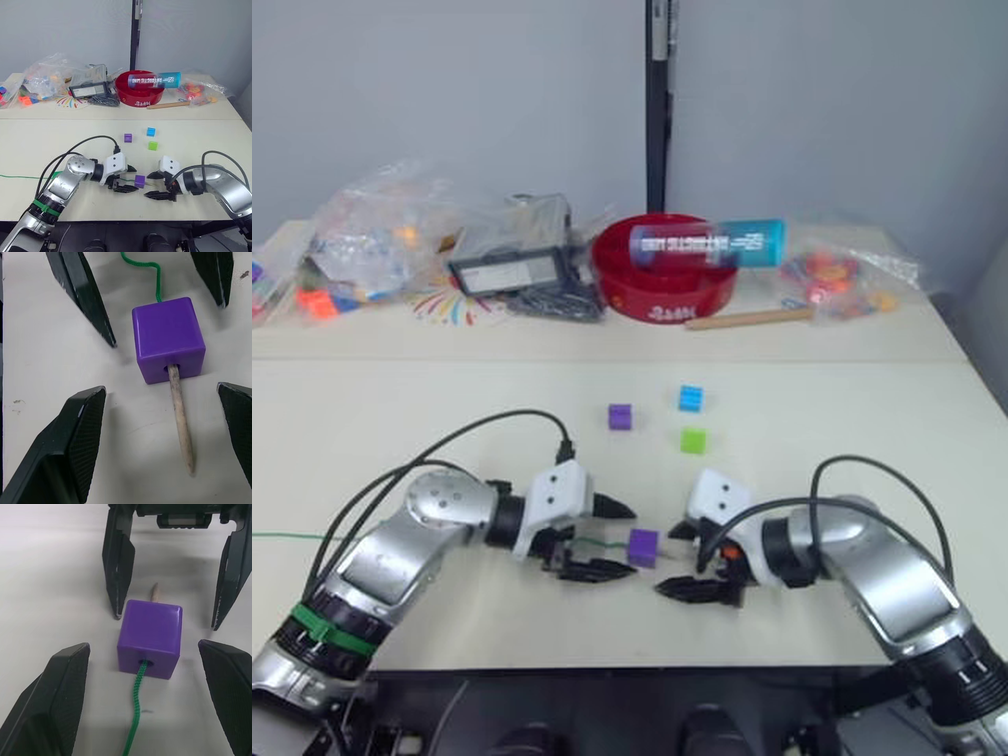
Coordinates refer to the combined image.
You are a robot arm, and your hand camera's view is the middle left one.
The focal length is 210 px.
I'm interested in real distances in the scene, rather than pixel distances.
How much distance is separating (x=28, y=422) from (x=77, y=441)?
63 millimetres

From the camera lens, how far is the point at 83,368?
0.402ft

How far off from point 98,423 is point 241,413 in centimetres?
6.3

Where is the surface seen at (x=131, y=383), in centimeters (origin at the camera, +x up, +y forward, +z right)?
(-0.3, 11.2, 0.3)

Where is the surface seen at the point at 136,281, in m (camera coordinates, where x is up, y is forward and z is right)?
(0.067, 0.141, 0.007)

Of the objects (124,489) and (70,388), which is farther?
(70,388)

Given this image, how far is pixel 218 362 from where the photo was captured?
104mm

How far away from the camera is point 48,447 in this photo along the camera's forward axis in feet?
0.202

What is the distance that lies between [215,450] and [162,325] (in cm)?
6.0

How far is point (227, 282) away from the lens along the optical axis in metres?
0.093

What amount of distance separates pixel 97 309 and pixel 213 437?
0.079 metres

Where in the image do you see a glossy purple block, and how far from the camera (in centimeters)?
[168,339], 8.7 centimeters

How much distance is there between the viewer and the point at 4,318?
0.503 ft

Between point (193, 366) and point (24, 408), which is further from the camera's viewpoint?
point (24, 408)

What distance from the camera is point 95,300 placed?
9.4 centimetres

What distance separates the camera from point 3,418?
12.0 centimetres

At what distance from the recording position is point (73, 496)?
6.5cm
